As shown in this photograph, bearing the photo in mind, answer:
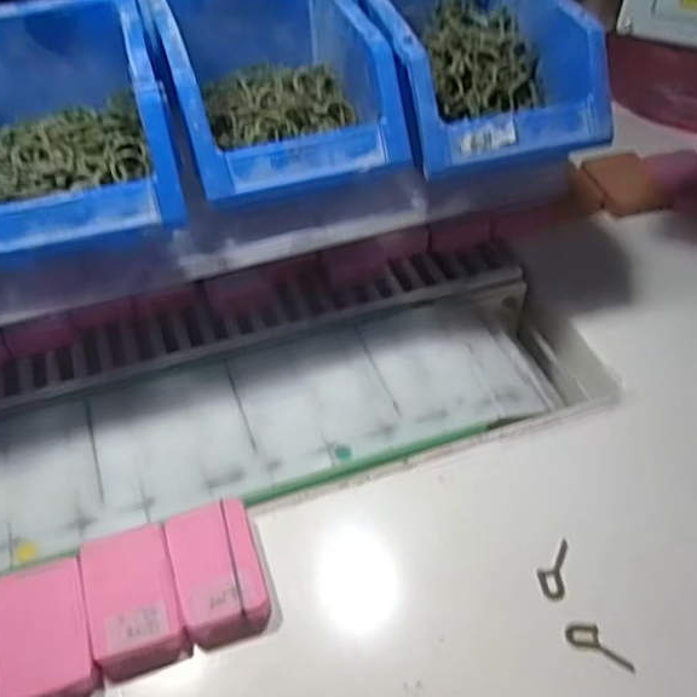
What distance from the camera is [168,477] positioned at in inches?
16.99

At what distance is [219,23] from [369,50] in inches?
5.35

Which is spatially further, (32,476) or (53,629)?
(32,476)

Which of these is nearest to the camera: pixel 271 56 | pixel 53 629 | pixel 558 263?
pixel 53 629

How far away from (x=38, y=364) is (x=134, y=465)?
12.6 cm

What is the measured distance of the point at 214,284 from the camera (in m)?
0.530

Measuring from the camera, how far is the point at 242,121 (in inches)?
17.95

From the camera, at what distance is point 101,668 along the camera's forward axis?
349 mm

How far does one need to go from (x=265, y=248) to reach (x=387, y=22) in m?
0.153

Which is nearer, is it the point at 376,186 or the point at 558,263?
the point at 376,186

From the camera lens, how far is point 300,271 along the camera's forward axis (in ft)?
1.812

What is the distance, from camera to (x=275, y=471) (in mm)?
432

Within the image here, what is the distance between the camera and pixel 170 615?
1.178 ft

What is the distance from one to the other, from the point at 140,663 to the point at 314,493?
0.135 m

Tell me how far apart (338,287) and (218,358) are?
0.364 feet

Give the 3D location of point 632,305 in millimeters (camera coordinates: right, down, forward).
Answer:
(222, -33, 552)

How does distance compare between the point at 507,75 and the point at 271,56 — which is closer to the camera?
the point at 507,75

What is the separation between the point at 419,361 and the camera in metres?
0.492

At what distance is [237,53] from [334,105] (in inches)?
3.85

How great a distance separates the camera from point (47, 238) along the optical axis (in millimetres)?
381

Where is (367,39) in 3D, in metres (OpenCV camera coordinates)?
(0.011, -0.179, 0.428)

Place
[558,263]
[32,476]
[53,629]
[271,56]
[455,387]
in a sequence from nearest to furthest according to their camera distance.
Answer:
[53,629], [32,476], [455,387], [271,56], [558,263]

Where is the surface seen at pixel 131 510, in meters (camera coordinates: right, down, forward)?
(-0.128, 0.096, 0.415)
